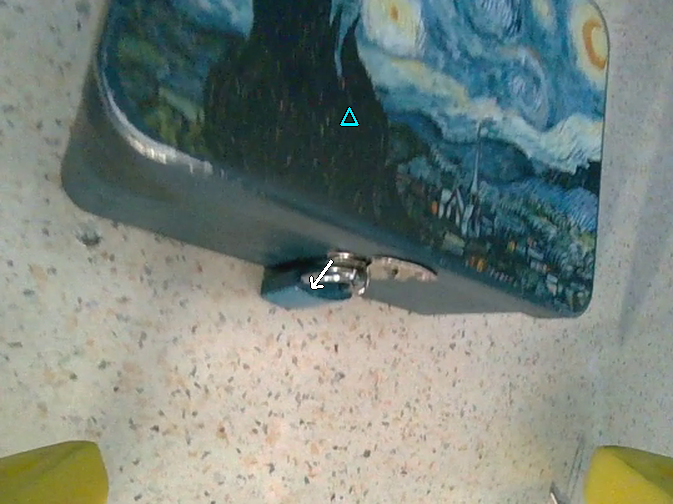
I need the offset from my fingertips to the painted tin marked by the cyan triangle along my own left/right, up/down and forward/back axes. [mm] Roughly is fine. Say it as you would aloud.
right: one millimetre, up: fifty-seven millimetres and forward: fifty-five millimetres
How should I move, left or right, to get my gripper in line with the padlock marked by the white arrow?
left
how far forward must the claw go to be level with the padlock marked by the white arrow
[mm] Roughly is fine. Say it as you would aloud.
eighty millimetres
